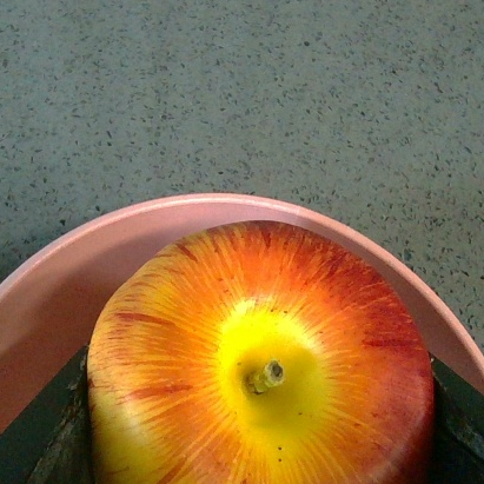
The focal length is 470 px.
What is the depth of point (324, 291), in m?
0.084
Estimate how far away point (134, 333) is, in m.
0.080
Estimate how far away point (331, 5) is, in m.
0.253
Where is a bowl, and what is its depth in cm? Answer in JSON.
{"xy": [38, 318], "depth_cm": 11.5}
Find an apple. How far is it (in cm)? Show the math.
Location: (260, 377)
Endpoints: (88, 374), (431, 374)
Apparent size = 431 - 88 = 343 px
True size ≈ 5.8 cm
Distance = focal length · true size / apparent size = 470 · 5.8 / 343 = 7.9 cm
